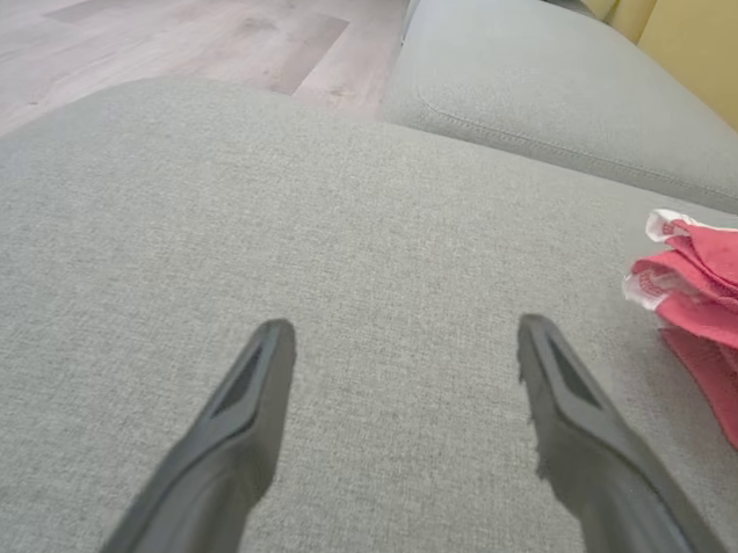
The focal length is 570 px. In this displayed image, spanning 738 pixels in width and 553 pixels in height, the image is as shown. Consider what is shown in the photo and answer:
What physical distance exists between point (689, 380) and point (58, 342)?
0.921ft

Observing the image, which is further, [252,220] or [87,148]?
[87,148]

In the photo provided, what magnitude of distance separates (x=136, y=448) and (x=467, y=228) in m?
0.218

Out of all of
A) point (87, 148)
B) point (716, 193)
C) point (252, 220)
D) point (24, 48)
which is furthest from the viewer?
point (24, 48)

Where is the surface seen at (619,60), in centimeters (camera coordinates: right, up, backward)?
(46.5, 40.3, -103.0)

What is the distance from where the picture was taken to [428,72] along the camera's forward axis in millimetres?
755

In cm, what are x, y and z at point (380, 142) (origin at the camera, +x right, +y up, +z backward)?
(0.9, 10.3, -43.7)

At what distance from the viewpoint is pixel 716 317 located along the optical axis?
231mm

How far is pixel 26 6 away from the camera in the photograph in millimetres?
1623

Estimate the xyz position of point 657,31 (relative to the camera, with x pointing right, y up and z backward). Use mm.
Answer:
(738, 628, -1406)

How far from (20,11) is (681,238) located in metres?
1.856

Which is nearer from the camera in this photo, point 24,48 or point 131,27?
point 24,48

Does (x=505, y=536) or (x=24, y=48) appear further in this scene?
(x=24, y=48)

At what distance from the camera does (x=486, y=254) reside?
32.1cm

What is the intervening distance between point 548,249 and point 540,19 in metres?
1.004

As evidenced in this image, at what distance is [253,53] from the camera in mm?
1720

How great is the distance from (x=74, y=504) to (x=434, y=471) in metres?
0.120

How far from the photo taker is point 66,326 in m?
0.230

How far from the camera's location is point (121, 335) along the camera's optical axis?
0.231m

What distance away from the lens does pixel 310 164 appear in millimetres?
375

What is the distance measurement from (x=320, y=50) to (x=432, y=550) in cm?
194.6

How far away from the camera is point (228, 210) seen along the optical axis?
0.311 metres

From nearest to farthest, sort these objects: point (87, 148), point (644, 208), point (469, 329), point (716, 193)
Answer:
point (469, 329) < point (87, 148) < point (644, 208) < point (716, 193)
